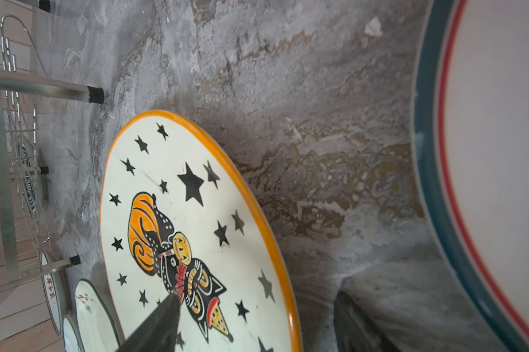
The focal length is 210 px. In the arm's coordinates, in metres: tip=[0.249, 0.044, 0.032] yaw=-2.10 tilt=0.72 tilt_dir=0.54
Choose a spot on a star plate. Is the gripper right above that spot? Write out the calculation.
Star plate: pixel (197, 228)
Where the gripper would land: (286, 281)
Error right in the image ≈ -0.055 m
Error up in the image ≈ 0.020 m
Image right, in the arm's axes = (cos(yaw), sin(yaw)) = (cos(-2.10), sin(-2.10)) = (-0.505, -0.863)
Image up, in the arm's axes = (-sin(yaw), cos(yaw)) = (0.863, -0.505)
Move = error right · image right + error up · image up = -0.055 · (-0.505, -0.863) + 0.020 · (0.863, -0.505) = (0.045, 0.037) m
New position = tip + move = (0.249, 0.044) + (0.045, 0.037) = (0.294, 0.081) m
Distance to move = √(0.045² + 0.037²) = 0.058 m
Lined up (within 0.02 m)? 0.058 ≥ 0.02, so no
